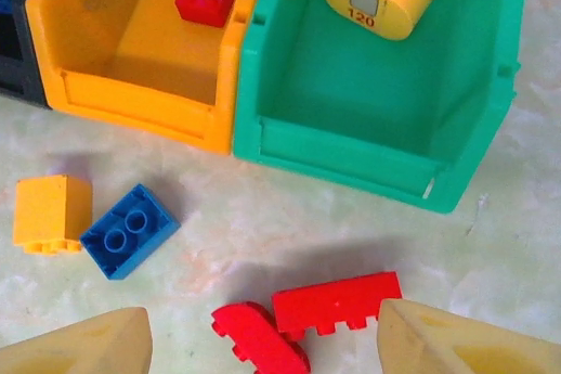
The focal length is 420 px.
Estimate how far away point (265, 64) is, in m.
0.214
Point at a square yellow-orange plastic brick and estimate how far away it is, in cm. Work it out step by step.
Location: (53, 203)
Edges: (52, 176), (52, 254)
Span in pixels = 254 - 176 = 78 px
Physical span ≈ 4.6 cm
Distance from the camera = focal length × physical span / span in pixels = 420 × 4.6 / 78 = 24.8 cm
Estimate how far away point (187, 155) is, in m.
0.273
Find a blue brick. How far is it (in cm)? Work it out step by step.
Location: (130, 232)
Edges: (108, 212), (148, 255)
Span in pixels = √((148 - 108)² + (255 - 212)²) = 59 px
Physical span ≈ 3.4 cm
Distance from the camera = focal length × physical span / span in pixels = 420 × 3.4 / 59 = 24.2 cm
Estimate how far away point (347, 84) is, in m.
0.270
